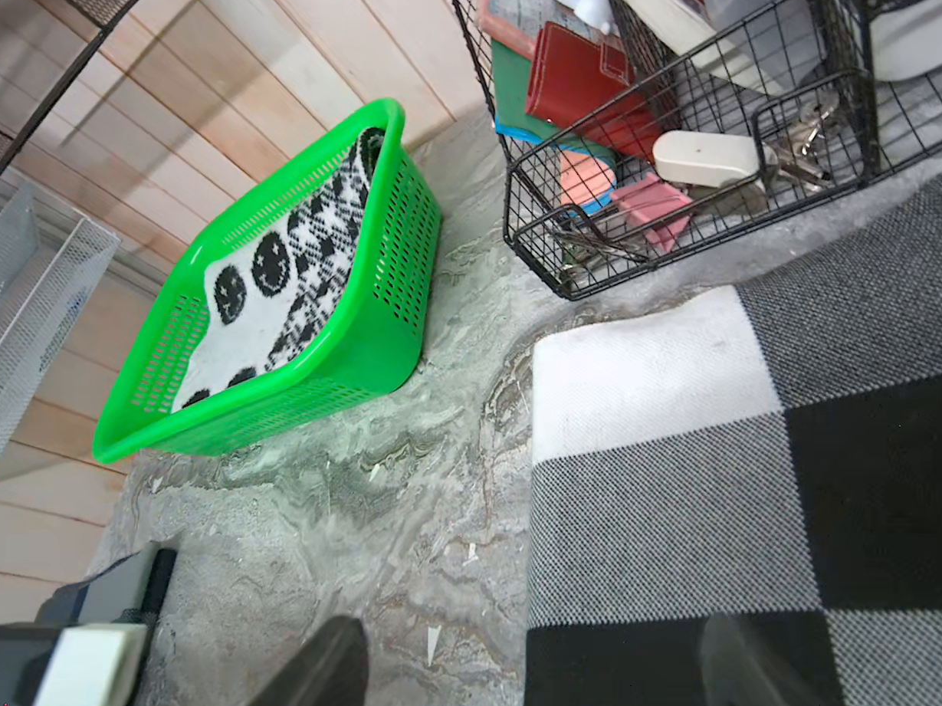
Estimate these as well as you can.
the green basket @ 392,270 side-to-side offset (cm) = 12.0 to the left
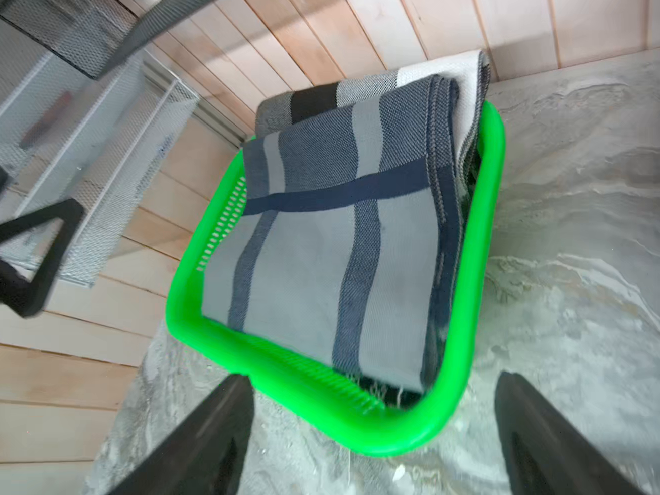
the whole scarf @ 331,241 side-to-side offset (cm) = 4.6 to the left
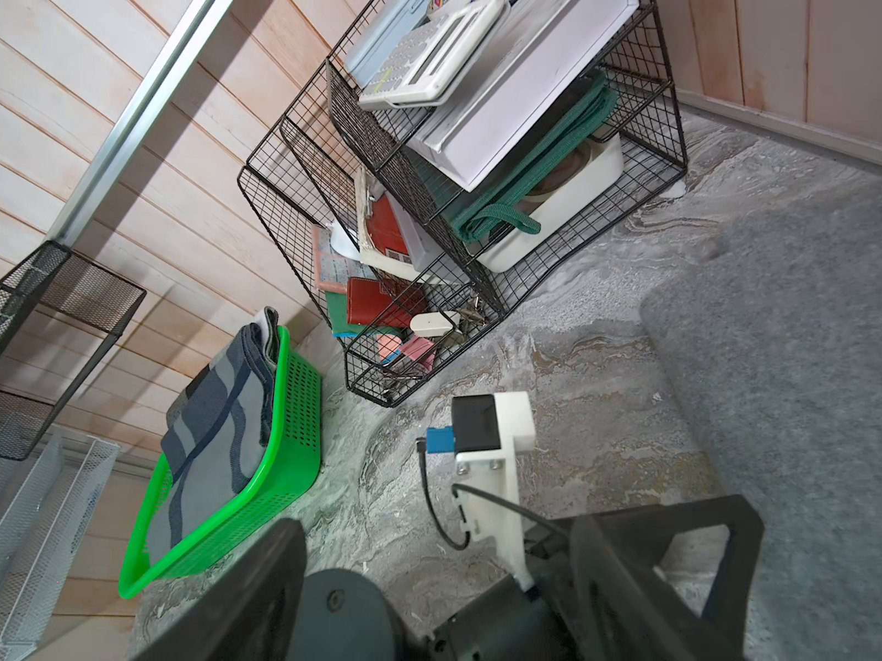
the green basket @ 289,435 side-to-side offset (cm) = 20.5 to the left
